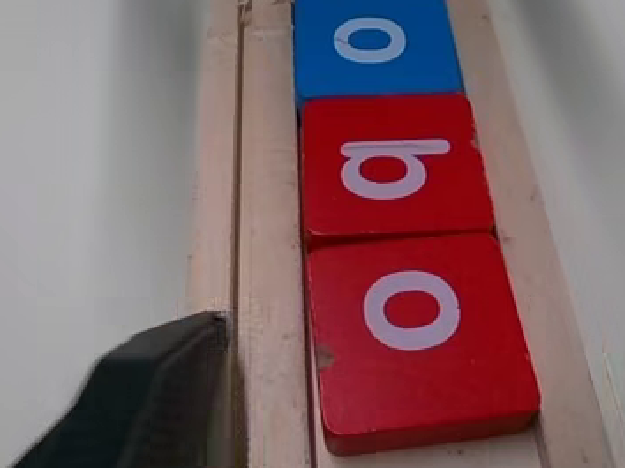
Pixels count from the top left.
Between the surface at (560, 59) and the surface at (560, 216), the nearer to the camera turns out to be the surface at (560, 216).
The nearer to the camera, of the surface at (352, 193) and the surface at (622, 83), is the surface at (352, 193).
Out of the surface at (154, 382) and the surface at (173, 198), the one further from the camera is the surface at (173, 198).
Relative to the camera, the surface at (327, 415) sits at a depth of 95 mm.
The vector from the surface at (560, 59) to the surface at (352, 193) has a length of 68 mm.
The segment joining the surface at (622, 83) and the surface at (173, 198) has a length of 98 mm.
